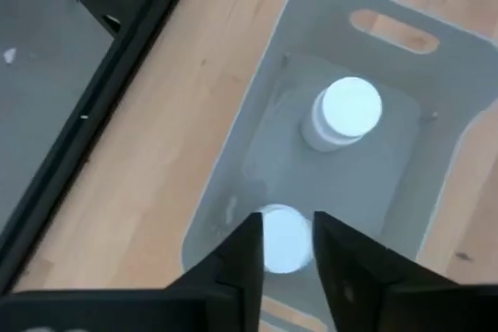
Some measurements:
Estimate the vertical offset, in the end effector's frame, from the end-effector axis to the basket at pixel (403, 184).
Down: 1.4 inches
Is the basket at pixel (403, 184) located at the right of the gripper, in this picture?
Yes
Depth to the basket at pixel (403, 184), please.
Approx. 9.3 inches
